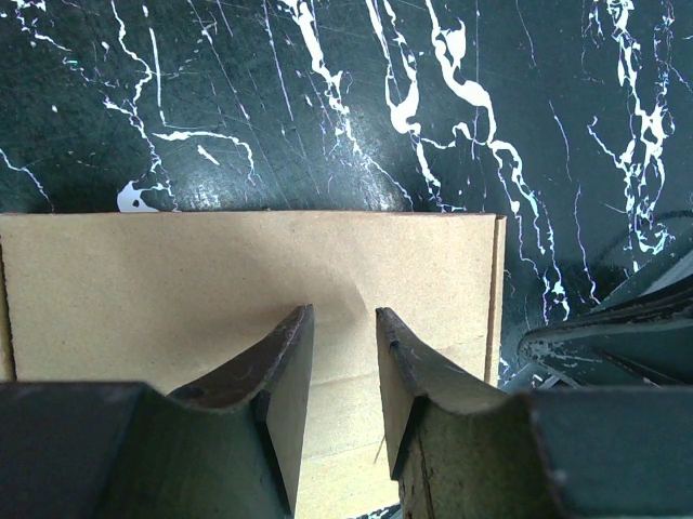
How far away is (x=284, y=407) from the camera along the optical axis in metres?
0.086

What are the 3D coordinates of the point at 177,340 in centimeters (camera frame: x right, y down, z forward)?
(-5.3, 2.4, 13.1)

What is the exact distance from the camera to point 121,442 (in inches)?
1.27

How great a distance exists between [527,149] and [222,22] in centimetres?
18.0

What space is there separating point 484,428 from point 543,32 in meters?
0.273

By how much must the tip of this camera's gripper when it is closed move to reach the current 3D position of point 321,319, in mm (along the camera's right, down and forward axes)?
(-8, 1, 2)

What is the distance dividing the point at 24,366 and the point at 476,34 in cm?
24.5

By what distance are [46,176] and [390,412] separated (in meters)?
0.148

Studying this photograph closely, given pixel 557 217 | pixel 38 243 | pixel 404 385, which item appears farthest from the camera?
pixel 557 217

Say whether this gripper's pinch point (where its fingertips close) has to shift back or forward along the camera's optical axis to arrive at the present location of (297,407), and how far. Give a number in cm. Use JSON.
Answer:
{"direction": "back", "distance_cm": 4.4}

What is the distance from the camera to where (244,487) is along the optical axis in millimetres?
63

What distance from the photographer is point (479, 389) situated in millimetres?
77

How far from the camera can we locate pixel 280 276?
0.143m

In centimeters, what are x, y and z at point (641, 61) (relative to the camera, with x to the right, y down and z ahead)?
(20.1, -13.9, 28.5)

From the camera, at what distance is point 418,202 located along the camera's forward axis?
223mm

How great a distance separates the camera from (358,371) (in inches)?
6.32

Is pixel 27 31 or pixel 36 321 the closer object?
pixel 36 321

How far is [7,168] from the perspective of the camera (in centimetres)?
14.7

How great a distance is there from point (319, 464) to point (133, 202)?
0.410ft

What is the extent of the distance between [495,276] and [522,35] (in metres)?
0.151

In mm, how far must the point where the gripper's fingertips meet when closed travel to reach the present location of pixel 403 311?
29

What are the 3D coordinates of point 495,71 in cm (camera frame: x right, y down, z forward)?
(8.2, -10.7, 23.3)

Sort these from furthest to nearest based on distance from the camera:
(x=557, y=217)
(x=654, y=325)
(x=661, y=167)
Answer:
(x=661, y=167) → (x=557, y=217) → (x=654, y=325)

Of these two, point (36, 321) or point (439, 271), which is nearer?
point (36, 321)

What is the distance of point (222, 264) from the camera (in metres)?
0.134

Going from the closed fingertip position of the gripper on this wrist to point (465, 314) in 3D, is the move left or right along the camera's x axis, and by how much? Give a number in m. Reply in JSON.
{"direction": "right", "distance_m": 0.052}
